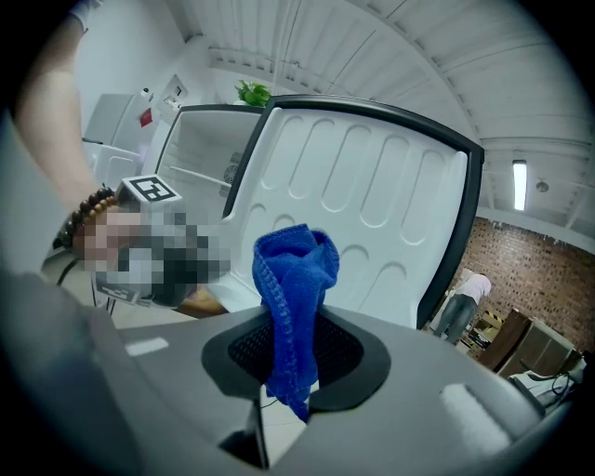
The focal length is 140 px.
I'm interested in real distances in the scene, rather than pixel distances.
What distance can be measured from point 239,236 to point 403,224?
281 mm

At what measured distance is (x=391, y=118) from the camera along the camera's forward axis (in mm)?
154

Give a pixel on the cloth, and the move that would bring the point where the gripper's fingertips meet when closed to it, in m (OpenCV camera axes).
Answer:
[295, 308], offset (0.004, -0.006, -0.023)

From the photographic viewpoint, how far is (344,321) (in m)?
0.073

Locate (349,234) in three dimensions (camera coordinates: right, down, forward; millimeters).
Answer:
(70, 0, 195)

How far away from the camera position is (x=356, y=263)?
19.2cm

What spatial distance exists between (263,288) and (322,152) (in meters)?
0.213

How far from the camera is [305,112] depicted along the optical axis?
210mm

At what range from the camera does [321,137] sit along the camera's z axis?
20.5 centimetres

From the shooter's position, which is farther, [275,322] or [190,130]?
[190,130]

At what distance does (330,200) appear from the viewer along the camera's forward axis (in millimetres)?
204

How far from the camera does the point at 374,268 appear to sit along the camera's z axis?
18.3 cm

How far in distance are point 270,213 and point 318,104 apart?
214mm

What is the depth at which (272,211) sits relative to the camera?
23.9cm

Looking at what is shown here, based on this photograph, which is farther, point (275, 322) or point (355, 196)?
point (355, 196)

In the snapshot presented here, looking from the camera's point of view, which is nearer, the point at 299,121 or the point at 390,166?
the point at 390,166

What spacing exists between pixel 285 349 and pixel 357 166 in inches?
8.88

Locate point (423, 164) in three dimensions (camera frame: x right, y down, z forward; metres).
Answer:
(0.175, -0.100, 0.149)
